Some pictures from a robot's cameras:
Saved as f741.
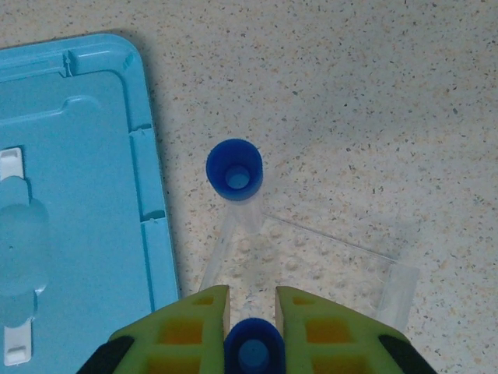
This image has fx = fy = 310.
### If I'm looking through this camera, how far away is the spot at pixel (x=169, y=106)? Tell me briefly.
Estimated at 26.2 cm.

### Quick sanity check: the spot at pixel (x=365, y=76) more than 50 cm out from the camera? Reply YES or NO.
NO.

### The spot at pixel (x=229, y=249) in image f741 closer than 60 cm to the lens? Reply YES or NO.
YES.

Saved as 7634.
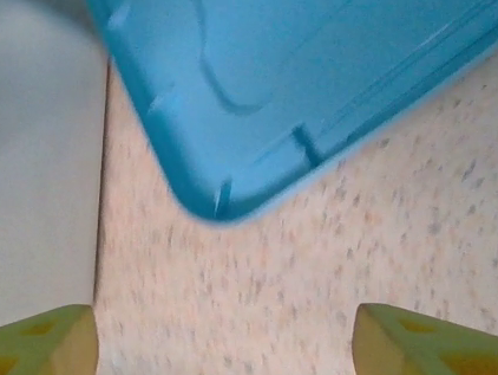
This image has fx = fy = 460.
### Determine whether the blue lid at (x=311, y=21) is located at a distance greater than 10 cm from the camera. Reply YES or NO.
YES.

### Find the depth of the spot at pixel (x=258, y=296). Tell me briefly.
22.1 cm.

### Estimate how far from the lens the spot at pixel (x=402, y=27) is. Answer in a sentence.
It's about 18.9 cm away.

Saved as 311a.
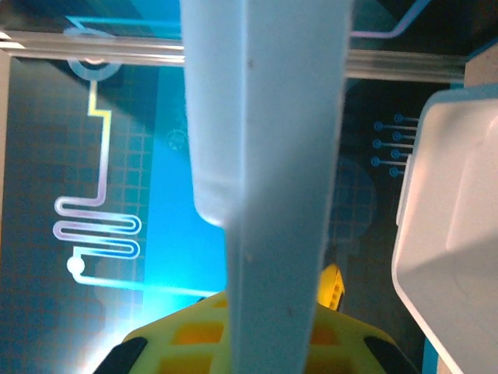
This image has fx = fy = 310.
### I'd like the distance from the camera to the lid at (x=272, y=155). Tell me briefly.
4.7 cm from the camera.

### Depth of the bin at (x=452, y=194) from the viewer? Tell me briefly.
Depth: 36.8 cm.

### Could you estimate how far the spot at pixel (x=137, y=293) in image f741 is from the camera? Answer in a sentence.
Its depth is about 22.6 cm.

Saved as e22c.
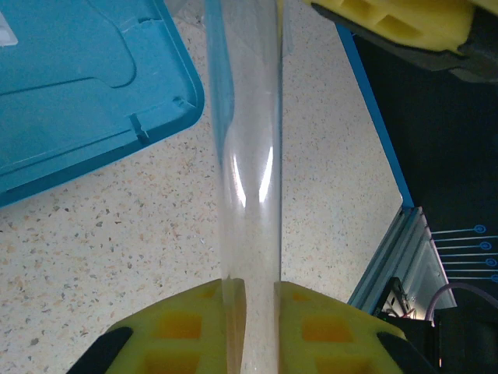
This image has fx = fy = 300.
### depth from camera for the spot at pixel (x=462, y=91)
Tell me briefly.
49.9 cm from the camera.

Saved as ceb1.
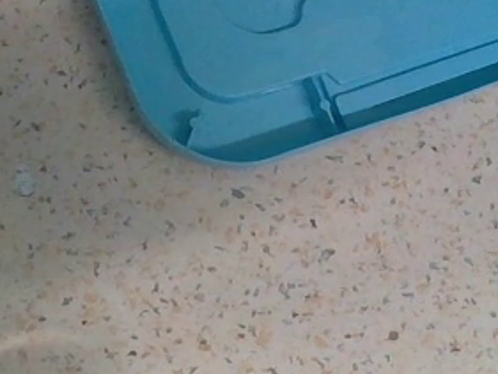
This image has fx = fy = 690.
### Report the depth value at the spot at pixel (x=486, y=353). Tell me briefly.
25.8 cm or so.

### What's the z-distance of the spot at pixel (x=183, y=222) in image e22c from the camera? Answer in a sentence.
I'd say 23.8 cm.

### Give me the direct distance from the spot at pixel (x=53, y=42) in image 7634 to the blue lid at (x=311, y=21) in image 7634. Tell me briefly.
Best guess: 14.2 cm.

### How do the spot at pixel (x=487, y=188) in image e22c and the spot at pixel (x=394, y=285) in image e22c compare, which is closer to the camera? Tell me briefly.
Closer: the spot at pixel (x=394, y=285) in image e22c

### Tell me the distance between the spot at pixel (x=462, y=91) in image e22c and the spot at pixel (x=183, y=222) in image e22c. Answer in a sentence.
My estimate is 51.8 cm.

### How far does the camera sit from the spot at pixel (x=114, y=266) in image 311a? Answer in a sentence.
I'd say 65.8 cm.

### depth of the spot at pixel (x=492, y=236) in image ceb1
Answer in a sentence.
I'd estimate 26.8 cm.

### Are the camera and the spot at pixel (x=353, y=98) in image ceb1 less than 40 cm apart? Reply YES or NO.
YES.

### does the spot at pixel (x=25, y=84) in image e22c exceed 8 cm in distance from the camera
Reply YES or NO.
YES.

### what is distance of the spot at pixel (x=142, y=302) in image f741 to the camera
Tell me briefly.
Maybe 22.5 cm.

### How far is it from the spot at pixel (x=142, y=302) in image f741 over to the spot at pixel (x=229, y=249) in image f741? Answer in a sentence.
They're about 7.4 cm apart.

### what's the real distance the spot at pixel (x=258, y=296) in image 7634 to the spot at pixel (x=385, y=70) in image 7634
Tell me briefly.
Somewhere around 11.5 cm.

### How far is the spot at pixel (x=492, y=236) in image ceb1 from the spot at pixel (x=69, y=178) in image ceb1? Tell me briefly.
Straight line: 15.9 cm.

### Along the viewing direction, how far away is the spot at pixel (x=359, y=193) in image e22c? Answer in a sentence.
The spot at pixel (x=359, y=193) in image e22c sits about 45.0 cm away.

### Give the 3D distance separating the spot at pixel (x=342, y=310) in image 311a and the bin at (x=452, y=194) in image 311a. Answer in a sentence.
The distance is about 36.8 cm.

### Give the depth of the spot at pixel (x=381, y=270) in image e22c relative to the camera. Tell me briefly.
Somewhere near 45.2 cm.

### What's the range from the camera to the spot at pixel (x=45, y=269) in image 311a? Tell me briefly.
66.7 cm, roughly.

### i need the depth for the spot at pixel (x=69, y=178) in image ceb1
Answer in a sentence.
I'd estimate 23.3 cm.

